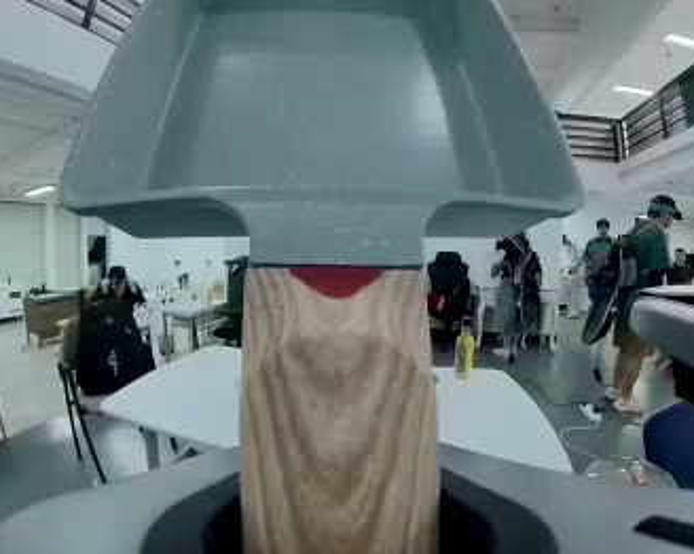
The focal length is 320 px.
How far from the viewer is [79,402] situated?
116.4cm

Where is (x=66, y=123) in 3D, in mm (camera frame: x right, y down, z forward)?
(-3062, -1694, 2573)

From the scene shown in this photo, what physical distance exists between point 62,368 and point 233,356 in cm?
89.4

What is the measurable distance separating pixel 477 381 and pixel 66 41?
3.117 metres

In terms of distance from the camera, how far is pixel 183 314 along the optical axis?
306.5cm

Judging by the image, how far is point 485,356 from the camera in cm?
334.9

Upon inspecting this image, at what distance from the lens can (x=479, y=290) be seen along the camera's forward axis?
359.5cm

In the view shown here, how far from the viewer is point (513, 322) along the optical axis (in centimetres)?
354.6

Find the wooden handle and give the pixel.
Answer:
[335, 449]

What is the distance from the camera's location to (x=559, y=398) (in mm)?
2314

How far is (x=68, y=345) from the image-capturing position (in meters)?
1.260

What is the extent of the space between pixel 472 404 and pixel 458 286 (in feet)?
10.069

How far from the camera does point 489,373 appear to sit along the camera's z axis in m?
1.022

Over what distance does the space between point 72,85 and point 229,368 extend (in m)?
2.349

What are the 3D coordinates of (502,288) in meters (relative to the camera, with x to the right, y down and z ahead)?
(1.816, 0.139, 3.543)
